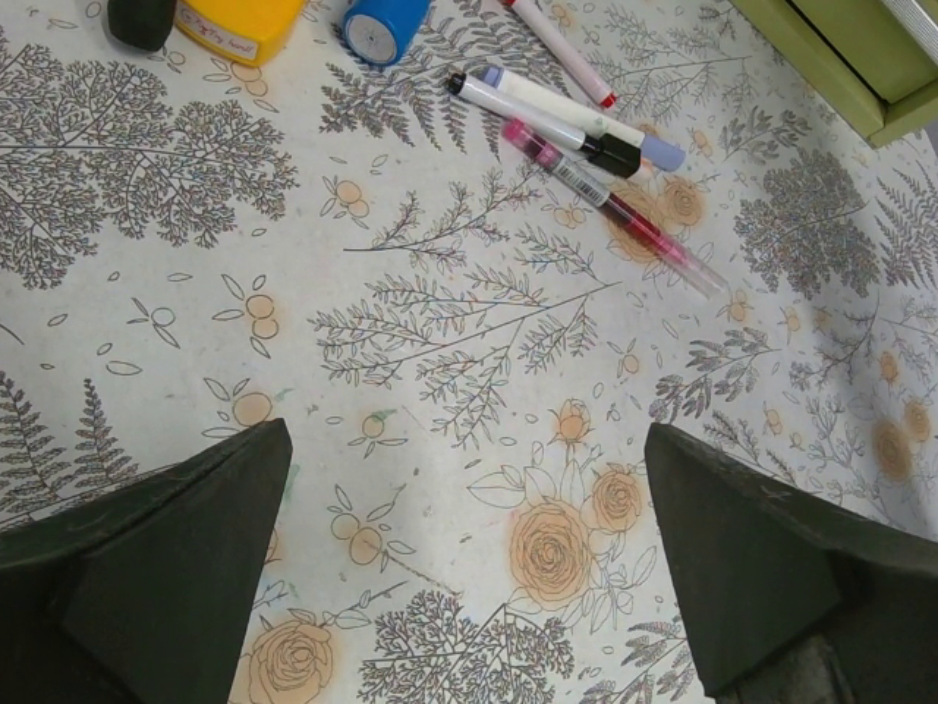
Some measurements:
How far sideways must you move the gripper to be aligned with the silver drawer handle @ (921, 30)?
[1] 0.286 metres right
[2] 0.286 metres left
1
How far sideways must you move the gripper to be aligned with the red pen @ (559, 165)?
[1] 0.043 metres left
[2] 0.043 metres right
2
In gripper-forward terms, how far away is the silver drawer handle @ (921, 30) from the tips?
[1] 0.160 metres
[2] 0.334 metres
2
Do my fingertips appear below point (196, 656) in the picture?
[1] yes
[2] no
2
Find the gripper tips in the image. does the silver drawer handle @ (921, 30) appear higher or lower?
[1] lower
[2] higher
2
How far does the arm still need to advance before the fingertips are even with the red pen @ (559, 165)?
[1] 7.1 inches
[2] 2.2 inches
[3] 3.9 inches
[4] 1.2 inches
1
